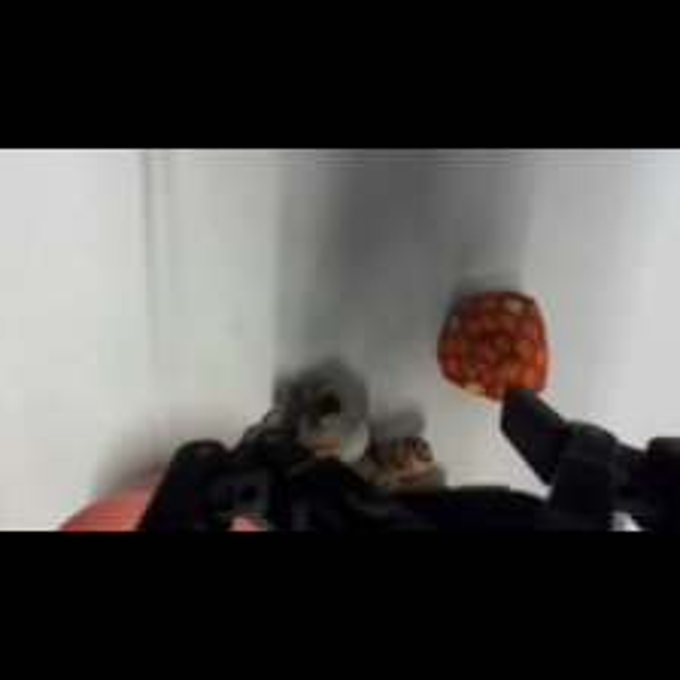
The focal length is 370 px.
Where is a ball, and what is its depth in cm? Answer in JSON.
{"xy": [493, 344], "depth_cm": 21.9}
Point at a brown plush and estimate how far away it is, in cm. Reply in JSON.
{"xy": [326, 414], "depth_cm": 22.7}
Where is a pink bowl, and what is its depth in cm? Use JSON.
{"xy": [107, 514], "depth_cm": 25.7}
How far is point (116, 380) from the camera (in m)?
0.271
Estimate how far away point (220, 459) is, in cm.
10.0
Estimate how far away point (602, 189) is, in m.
0.240
